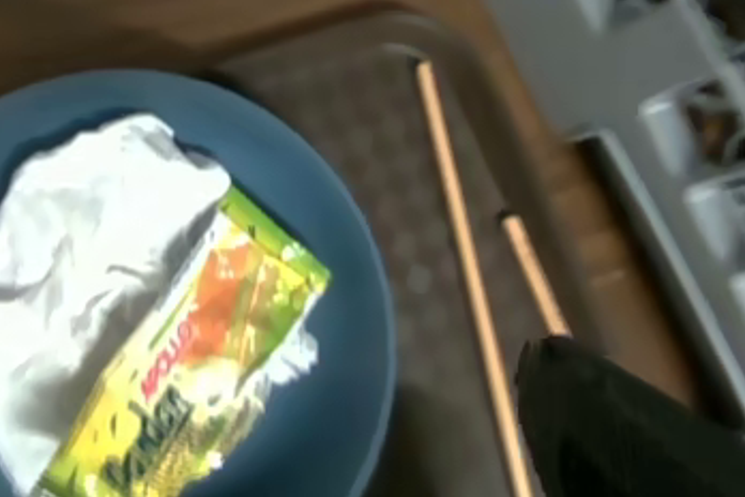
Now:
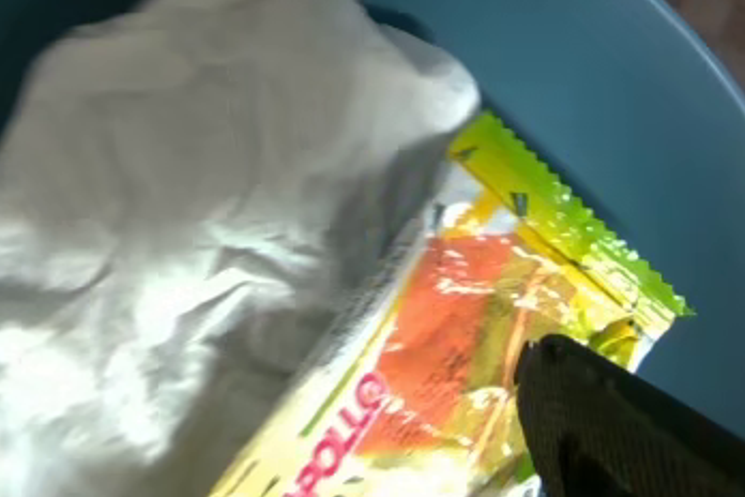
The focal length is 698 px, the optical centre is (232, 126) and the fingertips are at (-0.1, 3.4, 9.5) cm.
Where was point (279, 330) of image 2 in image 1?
[137, 306]
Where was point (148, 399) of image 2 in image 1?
[71, 342]
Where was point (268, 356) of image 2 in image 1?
[133, 318]
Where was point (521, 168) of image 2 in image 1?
[251, 214]
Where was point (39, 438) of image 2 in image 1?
[12, 375]
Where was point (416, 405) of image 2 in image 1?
[207, 335]
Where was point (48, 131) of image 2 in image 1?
[20, 205]
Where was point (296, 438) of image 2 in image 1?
[147, 354]
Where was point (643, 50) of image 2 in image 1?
[291, 155]
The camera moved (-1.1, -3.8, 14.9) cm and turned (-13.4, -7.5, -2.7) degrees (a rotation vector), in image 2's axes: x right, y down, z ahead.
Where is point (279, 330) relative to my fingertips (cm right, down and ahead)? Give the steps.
In image 1: (137, 306)
Lens distortion: small
Without the rotation = (137, 306) rotated by (13.4, 7.5, 2.7) degrees = (227, 136)
Parallax in y = 136 − 330 = -194 px
Pixels from centre = 136 − 126 = 10 px
Depth = (focal length × move down − pixels from centre × move ahead) ÷ parallax = (698 × (-3.8) − 10 × 14.9) ÷ (-194) = (-2652.4 − 149) ÷ (-194) = -2801.4 ÷ (-194) = 14.4 cm
Right of the camera = (x − centre x) × depth ÷ focal length = (279 − 232) × 14.4 ÷ 698 = 1.0 cm
Down from the camera = (y − centre y) × depth ÷ focal length = (330 − 126) × 14.4 ÷ 698 = 4.2 cm
From the fingertips = (right, down, depth) − fingertips = (1.0, 4.2, 14.4) − (-0.1, 3.4, 9.5) = (1.1, 0.8, 4.9) cm
Between the fingers? no
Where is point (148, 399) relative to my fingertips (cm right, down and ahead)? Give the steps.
In image 1: (71, 342)
Lens distortion: small
Without the rotation = (71, 342) rotated by (13.4, 7.5, 2.7) degrees = (164, 164)
Parallax in y = 164 − 399 = -235 px
Pixels from centre = 164 − 126 = 38 px
Depth = (focal length × move down − pixels from centre × move ahead) ÷ parallax = (698 × (-3.8) − 38 × 14.9) ÷ (-235) = (-2652.4 − 566.2) ÷ (-235) = -3218.6 ÷ (-235) = 13.7 cm
Right of the camera = (x − centre x) × depth ÷ focal length = (148 − 232) × 13.7 ÷ 698 = -1.6 cm
Down from the camera = (y − centre y) × depth ÷ focal length = (399 − 126) × 13.7 ÷ 698 = 5.4 cm
From the fingertips = (right, down, depth) − fingertips = (-1.6, 5.4, 13.7) − (-0.1, 3.4, 9.5) = (-1.5, 2.0, 4.2) cm
Between the fingers? no
